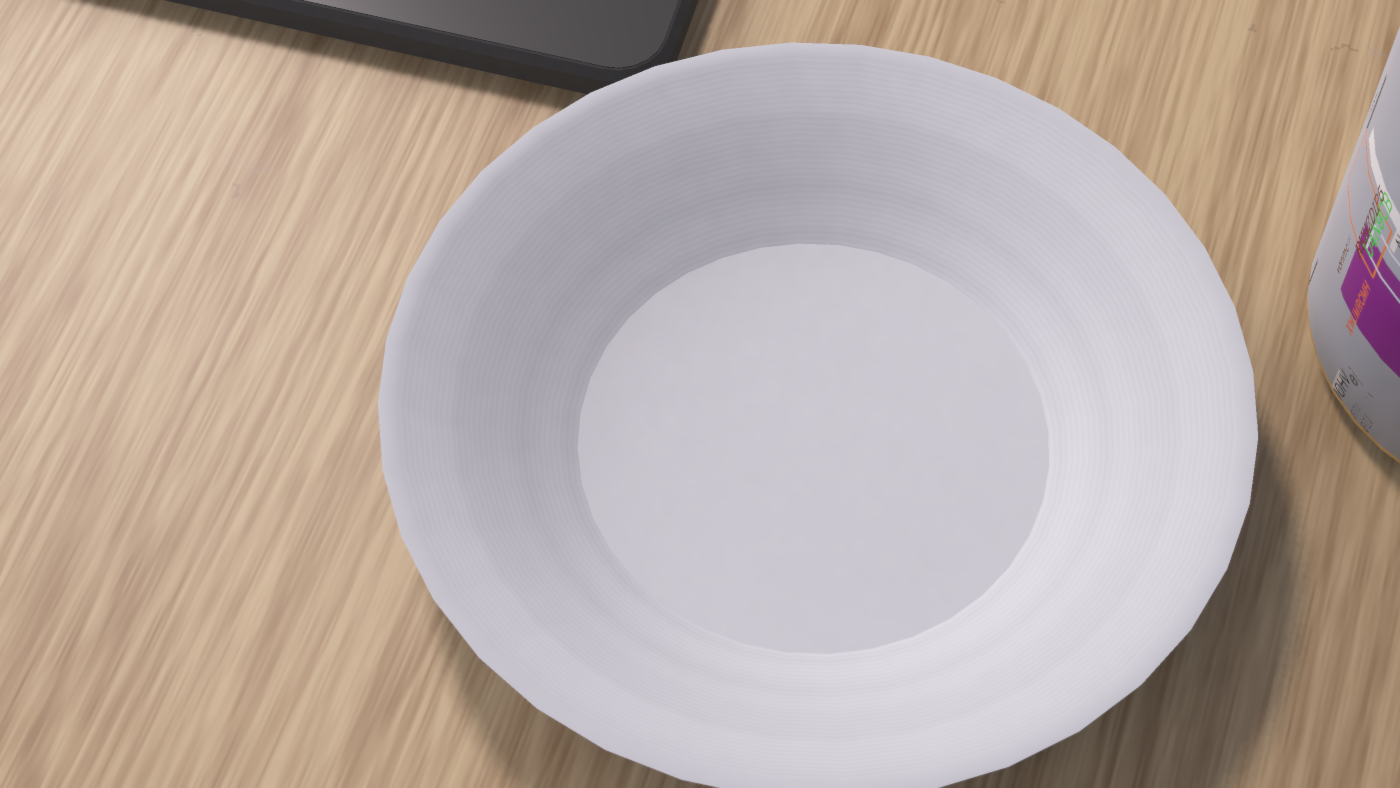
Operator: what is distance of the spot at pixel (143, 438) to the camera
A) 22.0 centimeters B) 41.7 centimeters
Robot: B) 41.7 centimeters
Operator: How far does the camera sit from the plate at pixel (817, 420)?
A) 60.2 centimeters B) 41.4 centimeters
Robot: B) 41.4 centimeters
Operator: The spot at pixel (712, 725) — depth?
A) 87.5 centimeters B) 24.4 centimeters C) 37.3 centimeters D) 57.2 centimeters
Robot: C) 37.3 centimeters
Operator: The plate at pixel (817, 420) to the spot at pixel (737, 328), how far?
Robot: 2.2 centimeters
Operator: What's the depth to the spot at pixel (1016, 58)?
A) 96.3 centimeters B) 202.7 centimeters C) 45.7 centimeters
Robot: C) 45.7 centimeters
